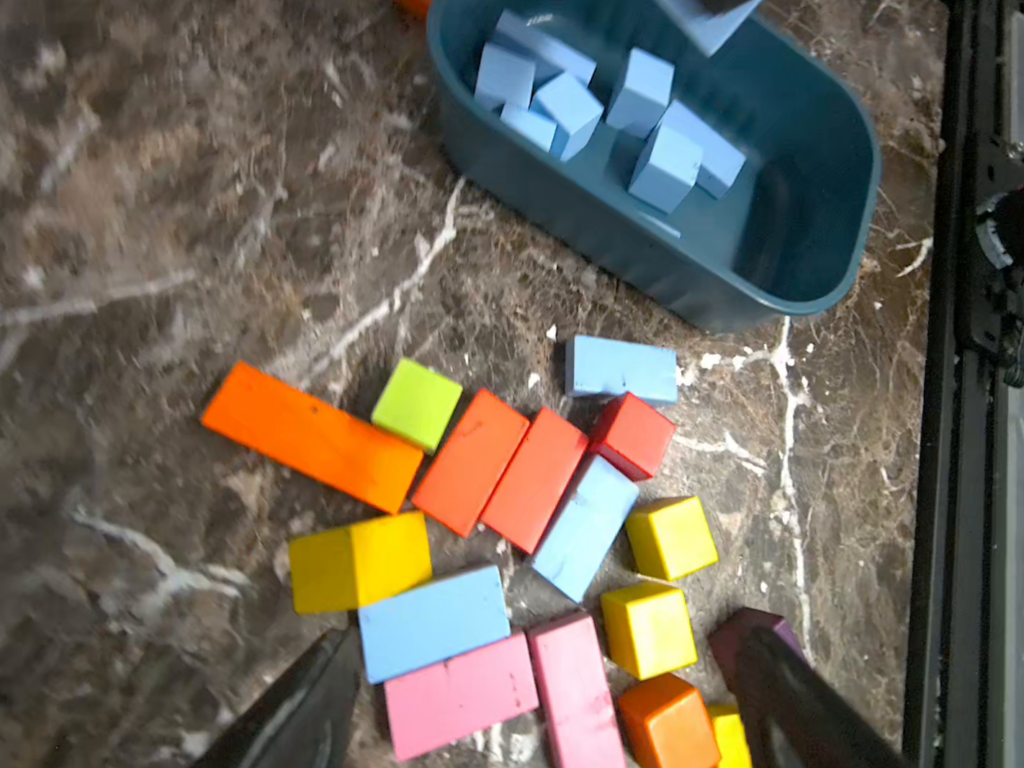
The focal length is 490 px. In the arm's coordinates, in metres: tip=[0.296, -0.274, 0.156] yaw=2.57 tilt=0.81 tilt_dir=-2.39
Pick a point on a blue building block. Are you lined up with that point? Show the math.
Blue building block: at (602, 495)
Where the gripper would land if it went straight down: (468, 587)
Gap right in the picture ≈ 0.063 m
Gap up in the picture ≈ 0.038 m
Picture right, in the arm's axes = (cos(yaw), sin(yaw)) = (cos(2.57), sin(2.57)) = (-0.841, 0.541)
Picture up, in the arm's axes = (-sin(yaw), cos(yaw)) = (-0.541, -0.841)
Move = gap right * picture right + gap up * picture up = 0.063 * (-0.841, 0.541) + 0.038 * (-0.541, -0.841) = (-0.074, 0.002) m
Goal = tip + move = (0.296, -0.274) + (-0.074, 0.002) = (0.222, -0.272) m
Length of the move = sqrt((-0.074)^2 + 0.002^2) = 0.074 m
Lined up (within 0.02 m)? 0.074 >= 0.02, so no
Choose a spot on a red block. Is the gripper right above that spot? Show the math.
Red block: at (631, 435)
Where the gripper would land if it went straight down: (468, 587)
Gap right in the picture ≈ 0.074 m
Gap up in the picture ≈ 0.064 m
Picture right, in the arm's axes = (cos(yaw), sin(yaw)) = (cos(2.57), sin(2.57)) = (-0.841, 0.541)
Picture up, in the arm's axes = (-sin(yaw), cos(yaw)) = (-0.541, -0.841)
Move = gap right * picture right + gap up * picture up = 0.074 * (-0.841, 0.541) + 0.064 * (-0.541, -0.841) = (-0.097, -0.014) m
Goal = tip + move = (0.296, -0.274) + (-0.097, -0.014) = (0.199, -0.288) m
Length of the move = sqrt((-0.097)^2 + (-0.014)^2) = 0.098 m
Lined up (within 0.02 m)? 0.098 >= 0.02, so no
